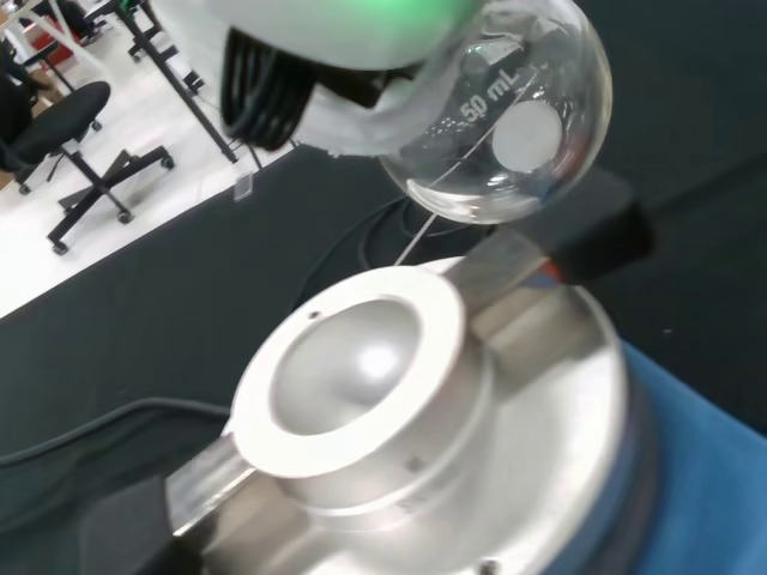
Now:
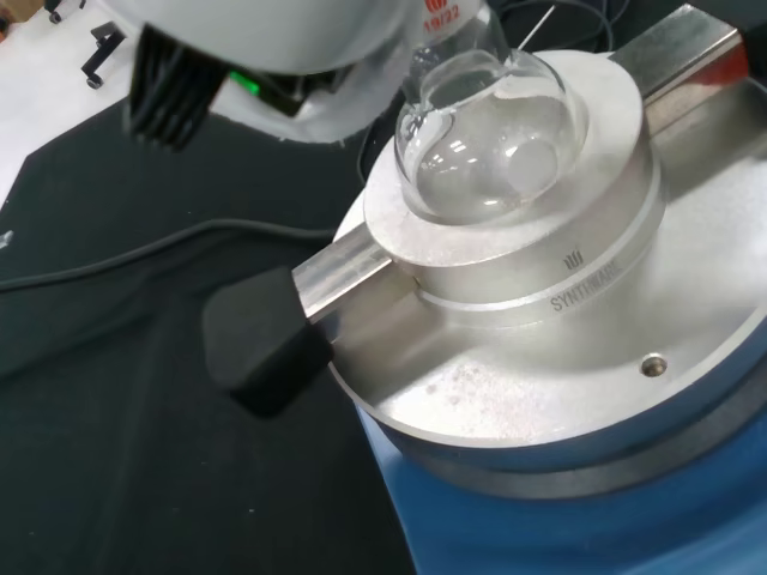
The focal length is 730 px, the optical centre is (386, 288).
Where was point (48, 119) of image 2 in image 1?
[12, 286]
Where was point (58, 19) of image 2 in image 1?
[27, 191]
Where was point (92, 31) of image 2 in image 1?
[60, 201]
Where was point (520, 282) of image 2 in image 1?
[368, 487]
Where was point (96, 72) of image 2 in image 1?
[62, 239]
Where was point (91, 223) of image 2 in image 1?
[25, 406]
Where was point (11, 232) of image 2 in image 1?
out of view
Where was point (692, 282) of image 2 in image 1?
[521, 479]
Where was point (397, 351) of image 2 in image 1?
[267, 557]
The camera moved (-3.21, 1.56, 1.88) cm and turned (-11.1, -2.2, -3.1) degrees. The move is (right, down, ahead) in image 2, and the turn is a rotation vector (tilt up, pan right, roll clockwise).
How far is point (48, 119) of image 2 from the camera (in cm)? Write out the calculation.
Match in image 1: (12, 286)
Lens distortion: small
With the camera's turn undone = (12, 286) rotated by (11.1, 2.2, 3.1) degrees = (44, 124)
Shift in y = 124 − 119 = 5 px, too small to triangulate
Depth by eye ≈ 365.0 cm
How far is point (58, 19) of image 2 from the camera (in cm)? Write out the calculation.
Match in image 1: (27, 191)
Lens distortion: small
With the camera's turn undone = (27, 191) rotated by (11.1, 2.2, 3.1) degrees = (55, 25)
Shift in y = 25 − 19 = 6 px, too small to triangulate
Depth by eye ≈ 456.6 cm
